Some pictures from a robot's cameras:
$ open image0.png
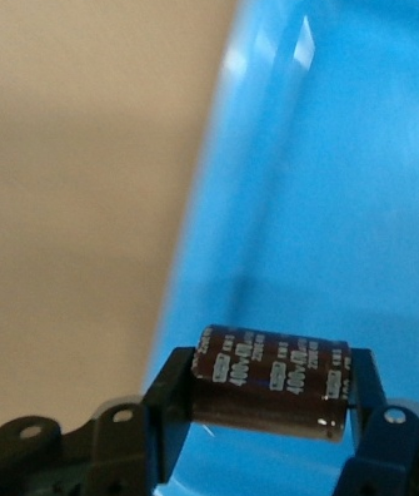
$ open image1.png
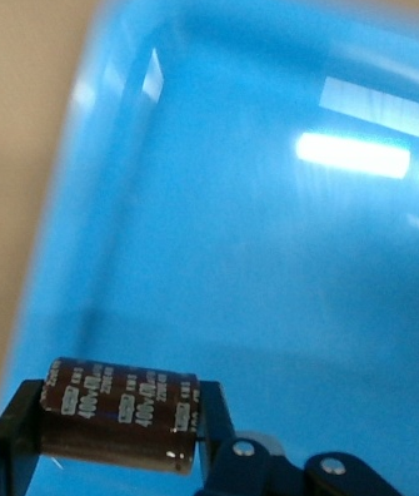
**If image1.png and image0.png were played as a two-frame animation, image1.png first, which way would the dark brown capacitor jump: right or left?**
Right

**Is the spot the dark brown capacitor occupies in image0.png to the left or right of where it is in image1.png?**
Right

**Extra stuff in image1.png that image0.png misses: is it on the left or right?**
Right

